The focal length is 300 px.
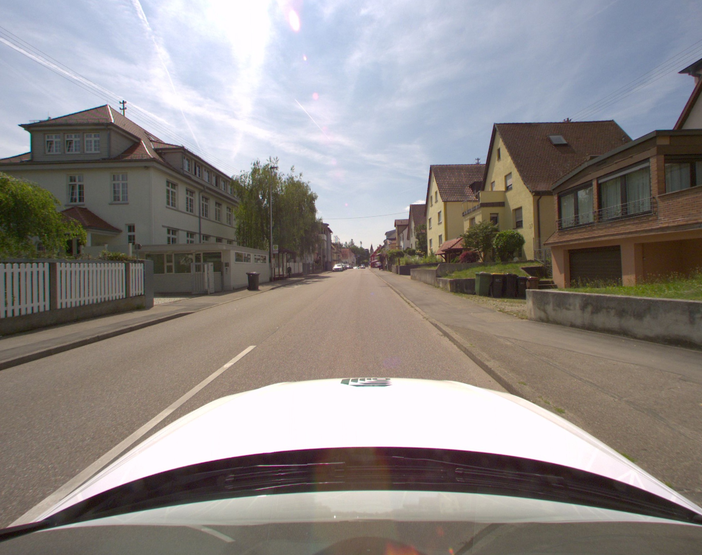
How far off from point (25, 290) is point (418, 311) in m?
9.94

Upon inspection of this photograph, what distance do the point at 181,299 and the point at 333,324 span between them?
10.9 meters

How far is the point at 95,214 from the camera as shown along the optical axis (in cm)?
2046

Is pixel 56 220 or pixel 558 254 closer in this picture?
pixel 56 220

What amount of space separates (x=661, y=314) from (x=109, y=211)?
2650 cm

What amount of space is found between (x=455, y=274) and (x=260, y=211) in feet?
58.8

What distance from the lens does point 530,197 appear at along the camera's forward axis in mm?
18591

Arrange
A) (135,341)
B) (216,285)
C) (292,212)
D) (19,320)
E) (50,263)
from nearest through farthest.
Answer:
(135,341)
(19,320)
(50,263)
(216,285)
(292,212)

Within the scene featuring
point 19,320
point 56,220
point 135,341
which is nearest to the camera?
point 135,341

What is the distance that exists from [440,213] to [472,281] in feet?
78.8

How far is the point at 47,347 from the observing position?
240 inches

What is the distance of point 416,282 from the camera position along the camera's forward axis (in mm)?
18993

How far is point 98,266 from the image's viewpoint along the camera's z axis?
378 inches

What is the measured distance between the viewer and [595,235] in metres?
11.1

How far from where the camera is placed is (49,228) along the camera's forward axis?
920 cm

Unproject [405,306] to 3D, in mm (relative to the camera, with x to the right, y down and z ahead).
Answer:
(1848, 963, 10160)

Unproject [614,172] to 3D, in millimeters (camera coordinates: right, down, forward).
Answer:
(9279, -3634, 10169)

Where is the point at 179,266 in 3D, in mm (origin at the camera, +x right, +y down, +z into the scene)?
(-10654, -732, 19293)

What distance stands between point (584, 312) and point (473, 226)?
16.1 m

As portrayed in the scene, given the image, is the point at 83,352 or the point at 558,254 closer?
the point at 83,352

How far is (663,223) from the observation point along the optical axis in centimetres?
860

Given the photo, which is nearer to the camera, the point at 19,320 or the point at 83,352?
the point at 83,352

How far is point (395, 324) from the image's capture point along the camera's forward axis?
7.38 m
